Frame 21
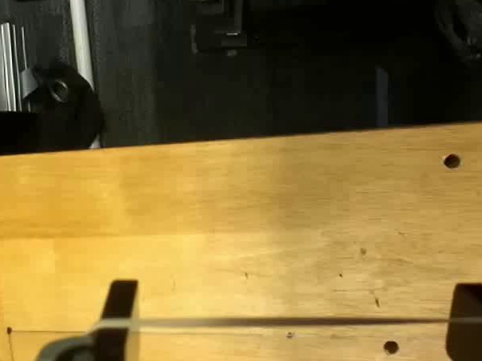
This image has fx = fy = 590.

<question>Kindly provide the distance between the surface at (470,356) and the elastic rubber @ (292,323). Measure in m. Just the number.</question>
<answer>0.275</answer>
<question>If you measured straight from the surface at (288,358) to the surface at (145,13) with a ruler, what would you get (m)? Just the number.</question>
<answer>0.961</answer>
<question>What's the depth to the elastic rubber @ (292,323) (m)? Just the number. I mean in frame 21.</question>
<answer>0.420</answer>
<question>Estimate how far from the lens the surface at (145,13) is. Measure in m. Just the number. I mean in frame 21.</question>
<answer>1.226</answer>
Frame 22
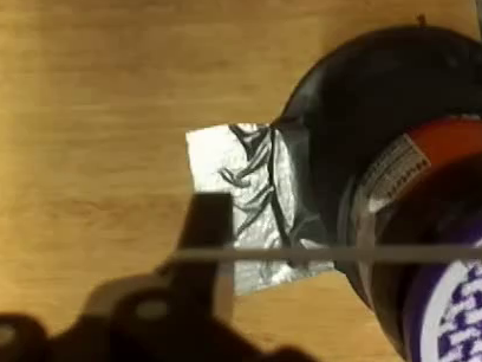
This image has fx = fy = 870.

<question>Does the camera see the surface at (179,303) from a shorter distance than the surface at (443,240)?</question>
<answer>yes</answer>
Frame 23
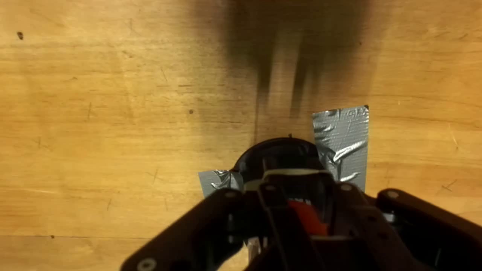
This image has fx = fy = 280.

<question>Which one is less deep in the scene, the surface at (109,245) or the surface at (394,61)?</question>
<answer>surface at (394,61)</answer>
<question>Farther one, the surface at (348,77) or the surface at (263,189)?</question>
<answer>surface at (348,77)</answer>
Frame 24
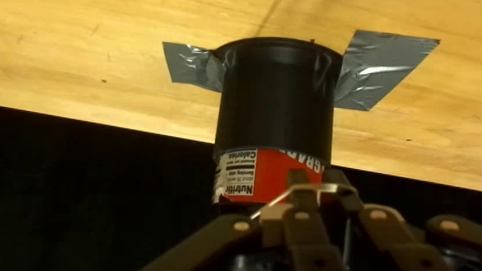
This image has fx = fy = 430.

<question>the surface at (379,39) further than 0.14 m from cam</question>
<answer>yes</answer>
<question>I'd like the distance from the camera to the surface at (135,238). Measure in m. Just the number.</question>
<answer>0.648</answer>
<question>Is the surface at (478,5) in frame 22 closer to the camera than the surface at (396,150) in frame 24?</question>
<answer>yes</answer>
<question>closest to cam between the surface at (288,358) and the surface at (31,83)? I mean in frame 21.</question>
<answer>surface at (288,358)</answer>
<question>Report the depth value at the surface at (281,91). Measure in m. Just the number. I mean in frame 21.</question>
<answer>1.191</answer>
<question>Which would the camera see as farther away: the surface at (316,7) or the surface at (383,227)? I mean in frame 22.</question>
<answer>surface at (316,7)</answer>
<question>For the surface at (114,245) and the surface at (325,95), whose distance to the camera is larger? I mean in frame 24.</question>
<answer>surface at (114,245)</answer>
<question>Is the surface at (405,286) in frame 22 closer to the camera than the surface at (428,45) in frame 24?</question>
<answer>yes</answer>
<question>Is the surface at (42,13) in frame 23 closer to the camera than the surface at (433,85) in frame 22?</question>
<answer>yes</answer>
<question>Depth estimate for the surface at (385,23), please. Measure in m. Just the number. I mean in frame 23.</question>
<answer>0.209</answer>
